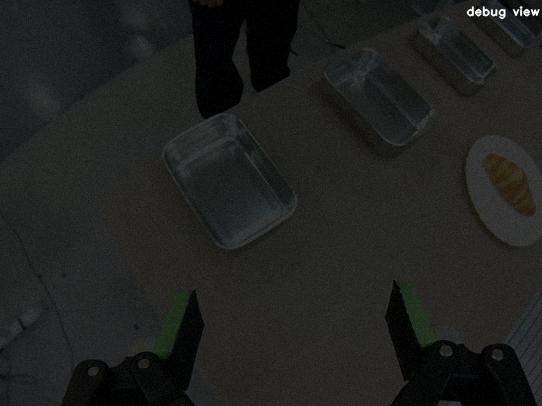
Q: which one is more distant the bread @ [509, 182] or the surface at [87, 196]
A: The surface at [87, 196].
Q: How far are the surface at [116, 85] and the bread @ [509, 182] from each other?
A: 181.0 cm.
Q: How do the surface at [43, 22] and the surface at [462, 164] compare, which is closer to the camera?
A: The surface at [462, 164].
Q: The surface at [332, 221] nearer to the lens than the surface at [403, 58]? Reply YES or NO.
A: YES.
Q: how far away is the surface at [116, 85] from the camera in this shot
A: 163.5 cm.
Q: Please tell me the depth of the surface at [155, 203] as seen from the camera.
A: 48.0 cm.
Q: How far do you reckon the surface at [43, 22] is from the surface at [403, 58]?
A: 249.7 cm.
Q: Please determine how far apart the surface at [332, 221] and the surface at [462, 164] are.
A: 28.0 cm.
